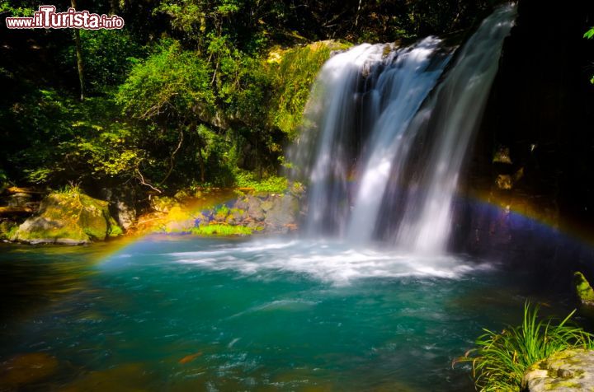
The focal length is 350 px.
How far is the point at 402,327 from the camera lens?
464cm

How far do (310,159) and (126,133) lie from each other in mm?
6417

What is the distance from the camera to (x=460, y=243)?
8500mm

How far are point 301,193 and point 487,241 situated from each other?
6759 mm

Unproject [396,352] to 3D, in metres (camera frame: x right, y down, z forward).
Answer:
(1.13, 1.79, 3.95)

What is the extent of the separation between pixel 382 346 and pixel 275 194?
9.46 meters

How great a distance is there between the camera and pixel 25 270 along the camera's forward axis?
23.4 feet

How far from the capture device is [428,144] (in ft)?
29.6

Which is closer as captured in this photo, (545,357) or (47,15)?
(545,357)

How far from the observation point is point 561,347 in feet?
9.16

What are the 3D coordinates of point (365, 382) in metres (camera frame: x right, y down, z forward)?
(0.67, 1.81, 3.35)

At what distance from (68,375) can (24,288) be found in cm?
368

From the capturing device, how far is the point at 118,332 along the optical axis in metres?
4.43

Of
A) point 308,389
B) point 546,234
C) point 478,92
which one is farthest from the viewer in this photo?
point 478,92

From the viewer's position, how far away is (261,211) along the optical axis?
12719 millimetres

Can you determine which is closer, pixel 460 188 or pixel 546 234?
pixel 546 234

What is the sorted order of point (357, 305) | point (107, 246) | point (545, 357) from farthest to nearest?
point (107, 246)
point (357, 305)
point (545, 357)

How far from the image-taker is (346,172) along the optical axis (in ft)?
40.7

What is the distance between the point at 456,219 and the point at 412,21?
38.5 ft

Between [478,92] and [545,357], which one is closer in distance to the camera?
[545,357]

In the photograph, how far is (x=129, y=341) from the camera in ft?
13.8

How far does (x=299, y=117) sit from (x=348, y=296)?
8576 millimetres

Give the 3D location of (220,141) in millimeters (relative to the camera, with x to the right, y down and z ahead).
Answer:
(-3166, -2276, 14367)
